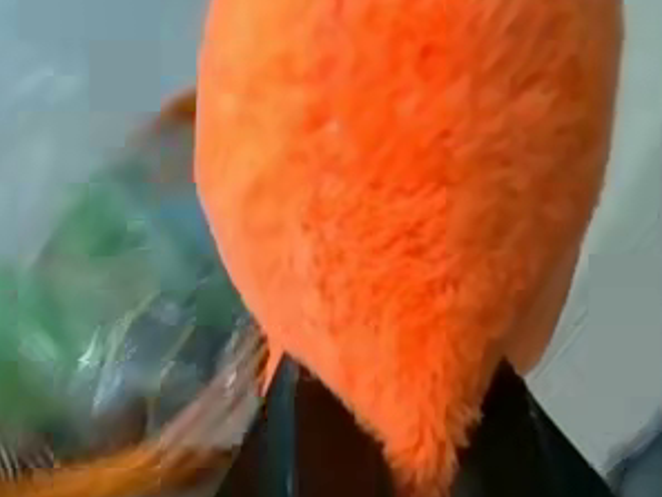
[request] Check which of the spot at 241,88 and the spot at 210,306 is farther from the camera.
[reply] spot at 210,306
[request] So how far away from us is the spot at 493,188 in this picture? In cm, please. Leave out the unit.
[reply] 6.5
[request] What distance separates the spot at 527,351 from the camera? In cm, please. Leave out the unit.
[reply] 7.2
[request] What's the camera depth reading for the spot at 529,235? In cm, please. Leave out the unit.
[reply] 6.7
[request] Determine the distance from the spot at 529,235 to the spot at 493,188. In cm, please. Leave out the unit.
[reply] 0.5
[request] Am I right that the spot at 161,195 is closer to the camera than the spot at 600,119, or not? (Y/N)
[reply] N
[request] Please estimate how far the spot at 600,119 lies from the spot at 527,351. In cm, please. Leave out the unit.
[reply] 1.9
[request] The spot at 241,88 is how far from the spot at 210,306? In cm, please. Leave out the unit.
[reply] 27.7
